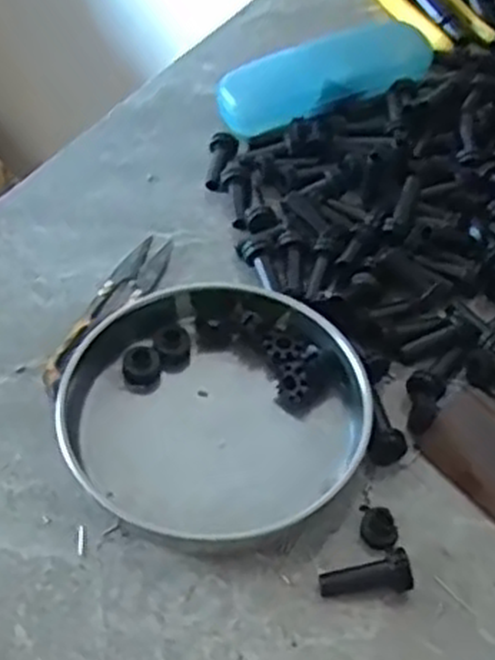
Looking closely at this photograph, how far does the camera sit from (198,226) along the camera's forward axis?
1.604 feet

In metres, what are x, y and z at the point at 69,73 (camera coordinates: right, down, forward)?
(-0.362, -0.518, 1.663)

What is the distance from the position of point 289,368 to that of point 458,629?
0.141 m

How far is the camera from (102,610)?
1.093ft

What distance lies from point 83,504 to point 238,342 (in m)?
0.121

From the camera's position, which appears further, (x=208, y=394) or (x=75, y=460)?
(x=208, y=394)

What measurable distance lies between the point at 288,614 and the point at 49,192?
0.298 metres

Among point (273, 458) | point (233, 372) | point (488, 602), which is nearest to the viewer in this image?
point (488, 602)

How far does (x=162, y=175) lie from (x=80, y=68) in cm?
129.0

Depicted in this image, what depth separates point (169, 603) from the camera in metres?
0.333

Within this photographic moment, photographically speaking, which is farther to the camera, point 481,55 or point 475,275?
point 481,55

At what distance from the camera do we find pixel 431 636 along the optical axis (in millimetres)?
326

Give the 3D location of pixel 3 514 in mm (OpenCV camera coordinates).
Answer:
(-112, 85, 362)

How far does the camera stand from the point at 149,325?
1.385 ft

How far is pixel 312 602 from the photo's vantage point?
1.103ft

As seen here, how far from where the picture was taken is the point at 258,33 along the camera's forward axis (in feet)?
2.079

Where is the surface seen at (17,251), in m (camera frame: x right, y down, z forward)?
(-0.135, -0.046, 0.473)

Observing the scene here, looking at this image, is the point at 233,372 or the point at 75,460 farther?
the point at 233,372

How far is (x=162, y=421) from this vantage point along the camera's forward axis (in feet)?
1.284

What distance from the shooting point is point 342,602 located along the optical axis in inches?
13.23

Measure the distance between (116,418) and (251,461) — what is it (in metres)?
0.070

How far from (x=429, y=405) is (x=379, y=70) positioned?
273mm

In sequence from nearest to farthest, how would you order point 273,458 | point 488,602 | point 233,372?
1. point 488,602
2. point 273,458
3. point 233,372
